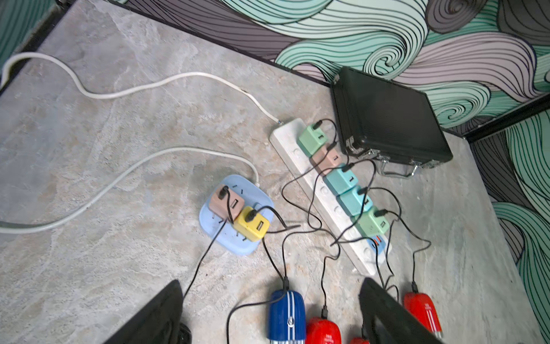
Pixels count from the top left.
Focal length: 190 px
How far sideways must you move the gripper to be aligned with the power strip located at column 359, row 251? right by 15.4 centimeters
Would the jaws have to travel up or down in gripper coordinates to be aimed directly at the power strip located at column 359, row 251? down
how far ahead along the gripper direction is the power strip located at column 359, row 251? about 17.9 centimeters
